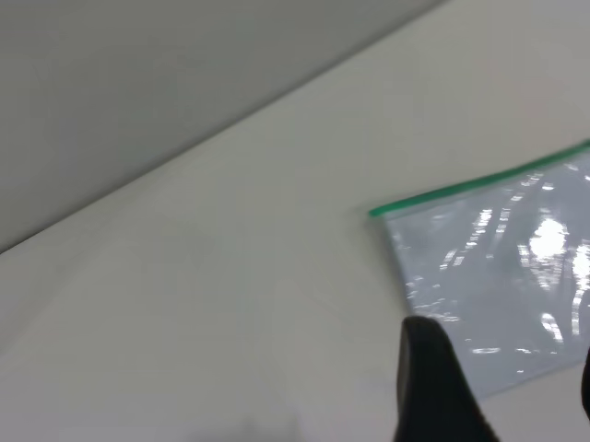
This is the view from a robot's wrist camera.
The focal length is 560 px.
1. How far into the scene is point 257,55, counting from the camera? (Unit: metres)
0.567 m
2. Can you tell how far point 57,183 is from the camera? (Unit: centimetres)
57.2 cm
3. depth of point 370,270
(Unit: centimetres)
64.7 cm
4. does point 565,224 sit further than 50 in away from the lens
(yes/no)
No
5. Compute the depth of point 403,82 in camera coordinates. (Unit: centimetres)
70.5 cm
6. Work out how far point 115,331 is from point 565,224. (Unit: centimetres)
50.7 cm
